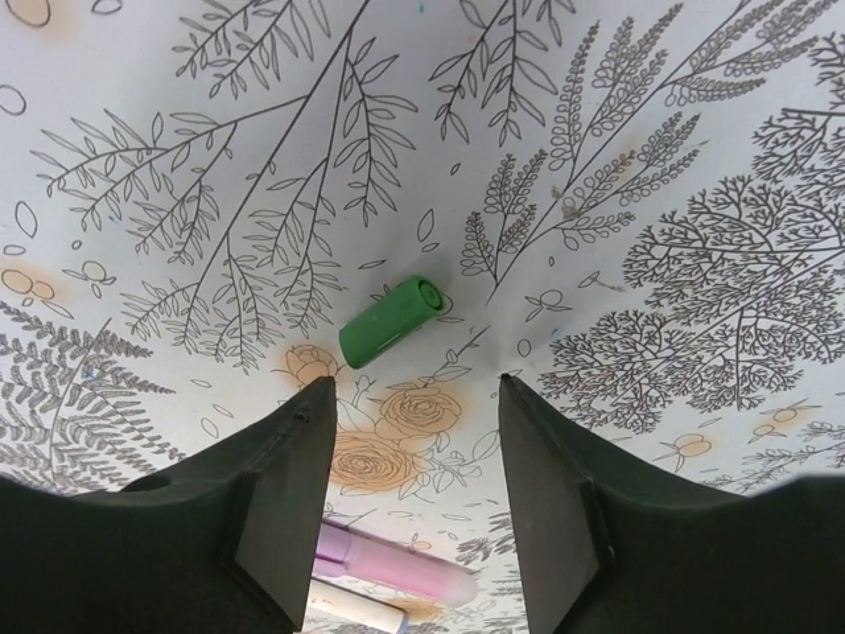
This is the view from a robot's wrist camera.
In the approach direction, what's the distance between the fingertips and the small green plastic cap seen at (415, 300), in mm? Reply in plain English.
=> Along the tool axis, the small green plastic cap seen at (415, 300) sits beyond the tool tip by 8 millimeters.
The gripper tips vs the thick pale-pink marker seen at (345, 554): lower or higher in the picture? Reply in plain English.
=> In the picture, the gripper tips appear higher than the thick pale-pink marker seen at (345, 554).
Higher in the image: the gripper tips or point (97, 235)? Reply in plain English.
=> Point (97, 235) is higher in the image.
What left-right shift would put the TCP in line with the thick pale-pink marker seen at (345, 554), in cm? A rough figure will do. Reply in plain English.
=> The sideways correction needed to align the end effector with the thick pale-pink marker seen at (345, 554) is 3 centimeters to the left.
